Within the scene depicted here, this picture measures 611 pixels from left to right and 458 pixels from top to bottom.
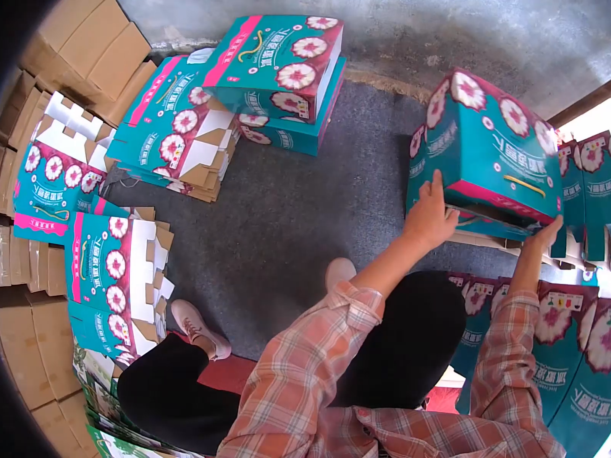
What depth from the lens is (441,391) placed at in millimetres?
618

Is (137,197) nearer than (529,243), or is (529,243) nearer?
(529,243)

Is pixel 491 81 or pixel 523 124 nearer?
pixel 523 124

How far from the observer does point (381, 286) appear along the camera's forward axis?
274 mm

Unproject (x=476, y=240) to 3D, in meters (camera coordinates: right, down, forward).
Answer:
(0.493, 0.035, 0.554)

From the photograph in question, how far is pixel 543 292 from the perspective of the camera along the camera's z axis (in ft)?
0.793

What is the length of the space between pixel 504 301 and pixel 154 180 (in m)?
1.076

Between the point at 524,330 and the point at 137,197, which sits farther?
the point at 137,197

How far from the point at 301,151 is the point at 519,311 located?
2.369 ft

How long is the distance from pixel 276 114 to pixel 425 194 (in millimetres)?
459

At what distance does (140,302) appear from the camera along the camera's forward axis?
0.617 meters

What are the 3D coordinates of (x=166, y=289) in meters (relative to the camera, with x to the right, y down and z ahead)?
(-0.485, 0.206, 0.690)

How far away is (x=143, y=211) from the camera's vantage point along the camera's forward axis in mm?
715

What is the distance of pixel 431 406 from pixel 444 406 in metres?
0.061

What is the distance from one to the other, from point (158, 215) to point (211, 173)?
293 mm

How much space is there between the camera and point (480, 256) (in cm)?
69.3

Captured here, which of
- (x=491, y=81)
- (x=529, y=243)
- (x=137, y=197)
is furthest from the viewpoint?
(x=137, y=197)

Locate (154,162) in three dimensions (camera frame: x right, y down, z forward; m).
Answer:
(-0.511, -0.216, 0.645)

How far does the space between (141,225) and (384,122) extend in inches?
36.46

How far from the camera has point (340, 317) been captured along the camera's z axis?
0.246m

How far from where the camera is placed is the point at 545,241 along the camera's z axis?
26.9cm

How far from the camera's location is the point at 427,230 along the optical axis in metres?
0.306

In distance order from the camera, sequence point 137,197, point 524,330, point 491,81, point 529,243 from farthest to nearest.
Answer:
point 137,197
point 491,81
point 529,243
point 524,330
